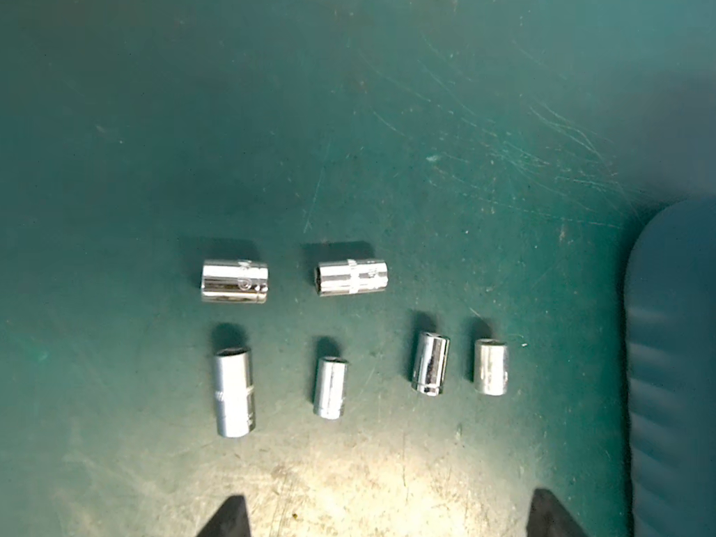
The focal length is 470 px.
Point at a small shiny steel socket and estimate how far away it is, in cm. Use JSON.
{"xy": [232, 278], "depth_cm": 15.4}
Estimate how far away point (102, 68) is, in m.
0.15
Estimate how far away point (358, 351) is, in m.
0.18
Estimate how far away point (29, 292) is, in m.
0.14
